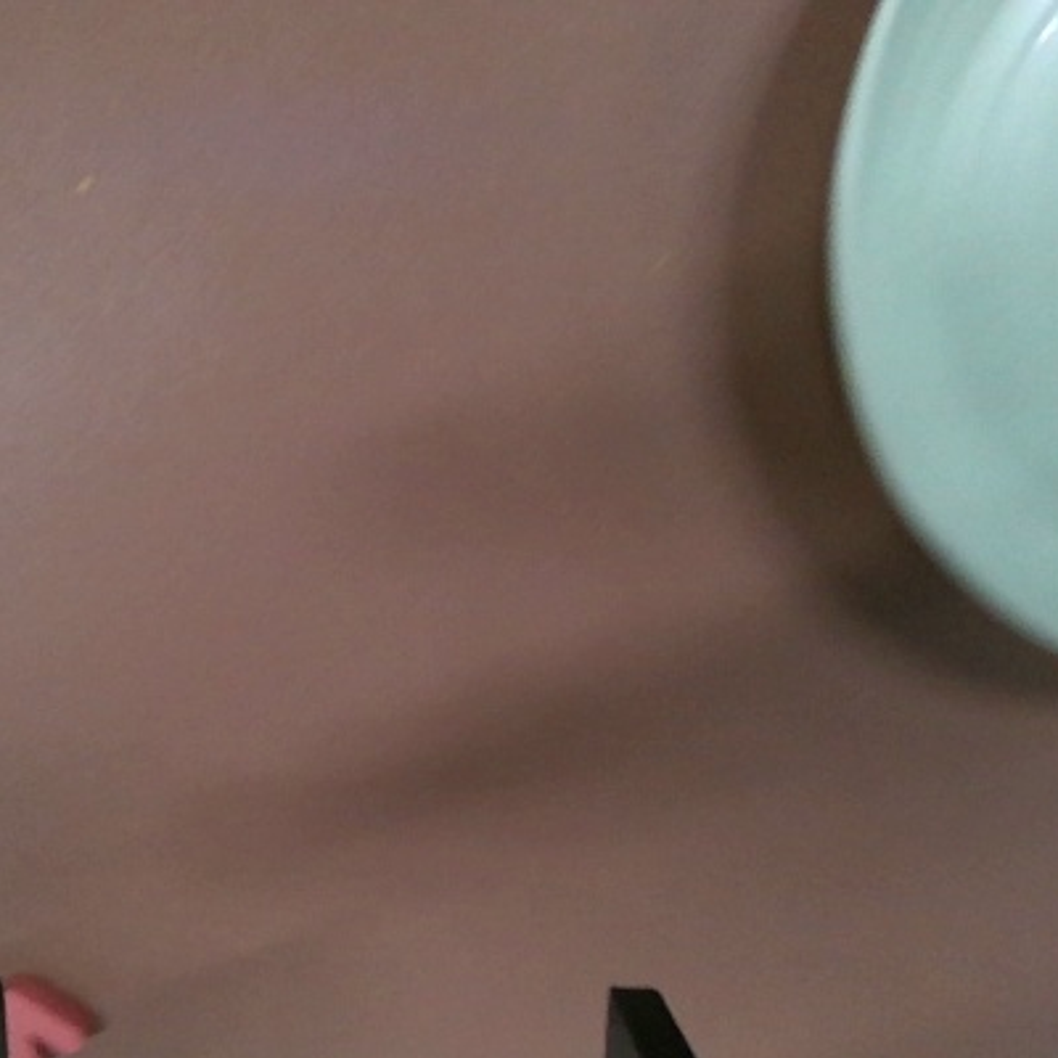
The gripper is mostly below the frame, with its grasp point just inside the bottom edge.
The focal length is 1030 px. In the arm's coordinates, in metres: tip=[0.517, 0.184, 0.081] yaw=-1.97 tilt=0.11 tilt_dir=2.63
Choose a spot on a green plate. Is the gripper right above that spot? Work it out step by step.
Green plate: at (1024, 249)
Where the gripper would land: (338, 805)
Gap right in the image ≈ 0.146 m
Gap up in the image ≈ 0.125 m
Image right, in the arm's axes = (cos(yaw), sin(yaw)) = (cos(-1.97), sin(-1.97)) = (-0.389, -0.921)
Image up, in the arm's axes = (-sin(yaw), cos(yaw)) = (0.921, -0.389)
Move = gap right × image right + gap up × image up = 0.146 × (-0.389, -0.921) + 0.125 × (0.921, -0.389) = (0.058, -0.183) m
Target = tip + move = (0.517, 0.184) + (0.058, -0.183) = (0.575, 0.001) m
Distance to move = √(0.058² + (-0.183)²) = 0.192 m
Lined up (within 0.02 m)? 0.192 ≥ 0.02, so no
